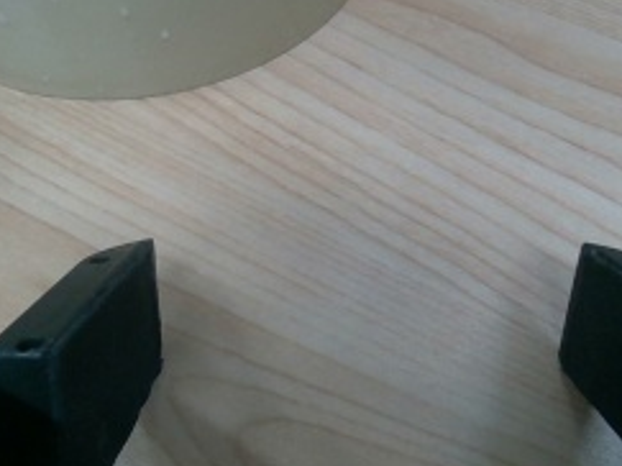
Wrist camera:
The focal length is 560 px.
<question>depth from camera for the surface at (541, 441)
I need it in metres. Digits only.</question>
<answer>0.096</answer>
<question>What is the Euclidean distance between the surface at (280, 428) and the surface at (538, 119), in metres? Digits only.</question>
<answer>0.092</answer>
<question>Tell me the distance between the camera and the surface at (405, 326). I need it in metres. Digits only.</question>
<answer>0.107</answer>
